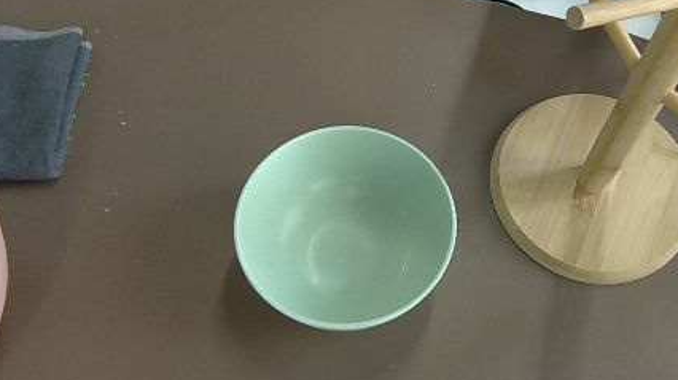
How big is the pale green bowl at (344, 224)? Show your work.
True size ≈ 13.4 cm
Opposite edges: (234, 227), (455, 227)
Size in the image = 455 - 234 = 221 px
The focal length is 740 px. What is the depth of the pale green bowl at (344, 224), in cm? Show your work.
Depth = focal length * true size / size in the image = 740 * 13.4 / 221 = 44.9 cm
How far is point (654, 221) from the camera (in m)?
0.522
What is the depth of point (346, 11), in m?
0.597
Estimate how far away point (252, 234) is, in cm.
45.1
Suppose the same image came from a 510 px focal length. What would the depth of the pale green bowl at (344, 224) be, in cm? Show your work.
Depth = focal length * true size / size in the image = 510 * 13.4 / 221 = 30.9 cm
